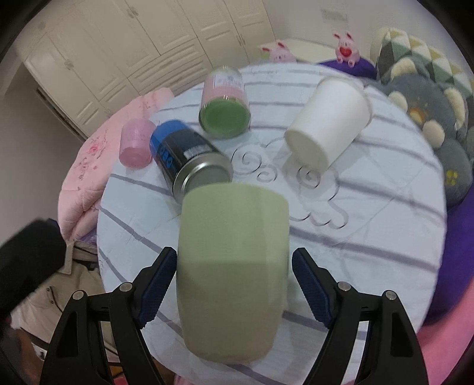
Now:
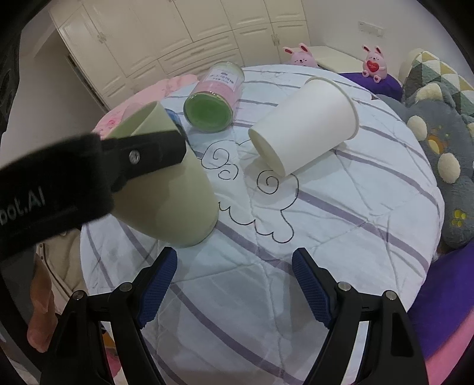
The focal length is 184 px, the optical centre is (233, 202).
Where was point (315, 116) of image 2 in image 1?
[343, 113]
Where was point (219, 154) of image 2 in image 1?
[249, 158]
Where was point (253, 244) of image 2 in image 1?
[316, 235]
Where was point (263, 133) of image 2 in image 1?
[308, 132]
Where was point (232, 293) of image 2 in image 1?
hidden
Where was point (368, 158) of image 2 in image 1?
[380, 142]
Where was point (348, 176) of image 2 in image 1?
[370, 160]
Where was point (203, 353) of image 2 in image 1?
[302, 349]
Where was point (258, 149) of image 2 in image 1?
[291, 147]
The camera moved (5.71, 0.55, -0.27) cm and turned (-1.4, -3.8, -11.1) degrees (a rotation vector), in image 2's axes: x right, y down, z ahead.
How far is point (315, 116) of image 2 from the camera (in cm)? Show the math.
Same point in image 1: (343, 113)
Lens distortion: too large to triangulate
Depth by eye ≈ 12.1 cm
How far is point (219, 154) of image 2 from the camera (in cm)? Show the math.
Same point in image 1: (249, 158)
Lens distortion: small
Without the rotation = (249, 158) rotated by (1.4, 3.8, 11.1) degrees = (270, 158)
Shift in x = 270 - 219 = 51 px
Pixels from centre = 270 - 233 = 37 px
Depth = (focal length × move right - pixels from centre × move ahead) / shift = (184 × 5.71 - 37 × (-0.27)) / 51 = (1050.64 - (-9.99)) / 51 = 1060.63 / 51 = 20.8 cm
